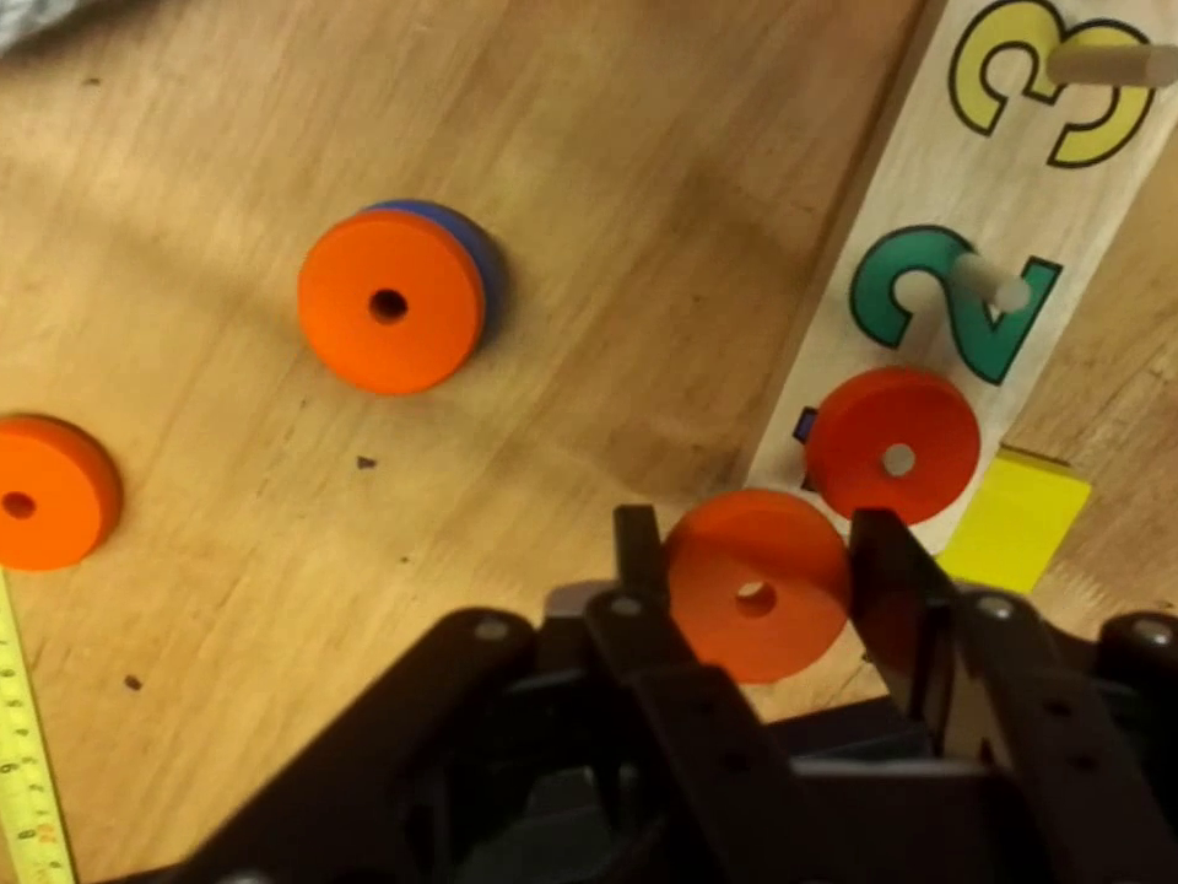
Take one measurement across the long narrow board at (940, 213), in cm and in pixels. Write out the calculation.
True size ≈ 5.6 cm
Endpoints: (860, 170), (1083, 291)
Size in the image = sqrt((1083 - 860)^2 + (291 - 170)^2) = 254 px
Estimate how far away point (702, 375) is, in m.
0.21
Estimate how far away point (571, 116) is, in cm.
18.4
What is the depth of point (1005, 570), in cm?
22.5
